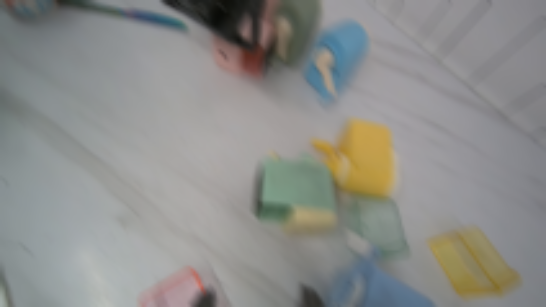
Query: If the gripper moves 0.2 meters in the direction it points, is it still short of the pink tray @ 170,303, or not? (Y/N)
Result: N
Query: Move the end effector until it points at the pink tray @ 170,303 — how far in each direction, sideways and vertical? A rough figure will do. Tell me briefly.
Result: 0.09 meters left and 0.12 meters down in the gripper frame.
